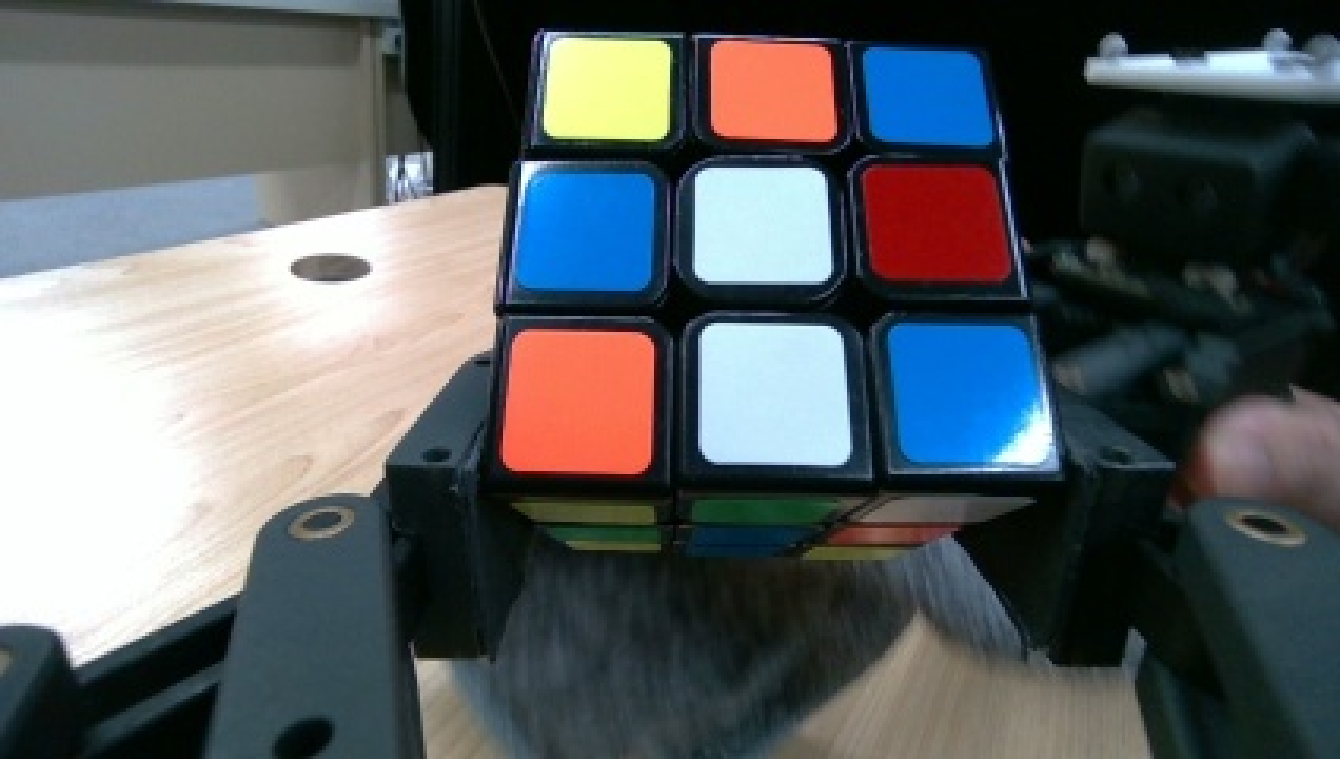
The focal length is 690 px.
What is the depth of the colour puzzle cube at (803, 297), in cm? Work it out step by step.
Physical span: about 5.8 cm
Opposite edges: (498, 289), (1029, 304)
Span in pixels = sqrt((1029 - 498)^2 + (304 - 289)^2) = 531 px
Distance from the camera = focal length * physical span / span in pixels = 690 * 5.8 / 531 = 7.5 cm
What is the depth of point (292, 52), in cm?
150.8
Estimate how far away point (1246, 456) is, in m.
0.14
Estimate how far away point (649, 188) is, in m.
0.08
